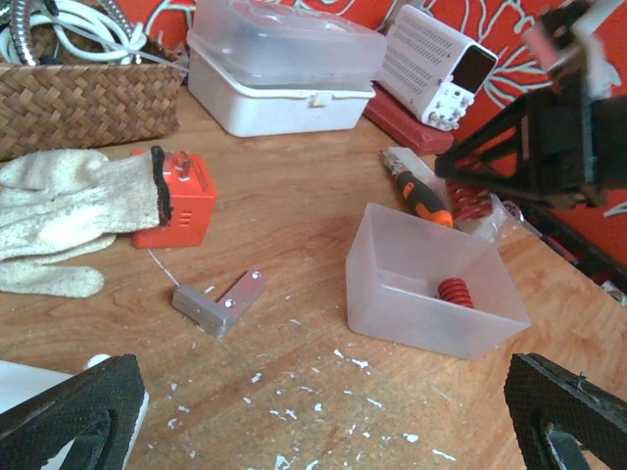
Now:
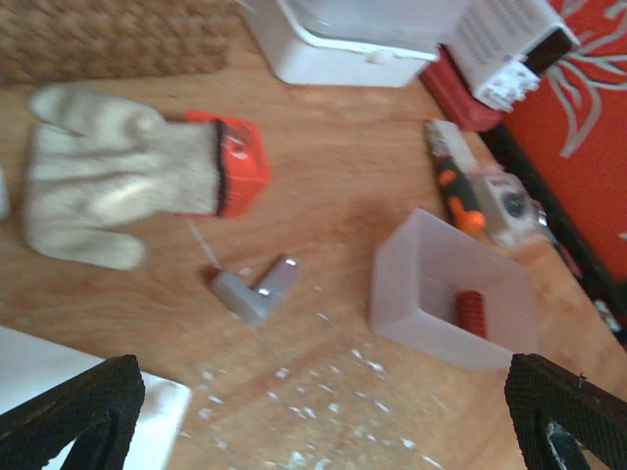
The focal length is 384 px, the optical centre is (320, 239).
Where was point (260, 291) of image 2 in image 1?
[225, 303]
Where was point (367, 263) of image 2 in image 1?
[338, 271]
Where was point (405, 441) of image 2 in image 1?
[407, 435]
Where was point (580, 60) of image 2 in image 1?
[507, 71]
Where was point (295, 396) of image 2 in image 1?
[273, 399]
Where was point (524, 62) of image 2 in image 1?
[453, 81]
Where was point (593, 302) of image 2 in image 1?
[599, 284]
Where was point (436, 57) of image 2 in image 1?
[374, 94]
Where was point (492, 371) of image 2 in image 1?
[496, 355]
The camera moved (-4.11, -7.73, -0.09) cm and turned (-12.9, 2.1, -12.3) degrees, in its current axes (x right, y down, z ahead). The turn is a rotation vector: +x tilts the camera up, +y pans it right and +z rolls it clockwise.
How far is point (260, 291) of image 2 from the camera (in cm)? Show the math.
Same point in image 1: (225, 303)
Lens distortion: small
Corrected for the turn = (225, 303) rotated by (12.9, -2.1, 12.3) degrees = (208, 194)
Disparity in y = 194 - 291 = -97 px
Pixels from centre = 194 - 239 = -45 px
Depth = (focal length * move down - pixels from centre * move ahead) / disparity = (384 * (-7.73) - (-45) * (-0.09)) / (-97) = (-2968.32 - 4.05) / (-97) = -2972.37 / (-97) = 30.6 cm
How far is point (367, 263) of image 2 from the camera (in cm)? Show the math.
Same point in image 1: (338, 271)
Lens distortion: small
Corrected for the turn = (338, 271) rotated by (12.9, -2.1, 12.3) degrees = (326, 186)
Disparity in y = 186 - 263 = -77 px
Pixels from centre = 186 - 239 = -53 px
Depth = (focal length * move down - pixels from centre * move ahead) / disparity = (384 * (-7.73) - (-53) * (-0.09)) / (-77) = (-2968.32 - 4.77) / (-77) = -2973.09 / (-77) = 38.6 cm
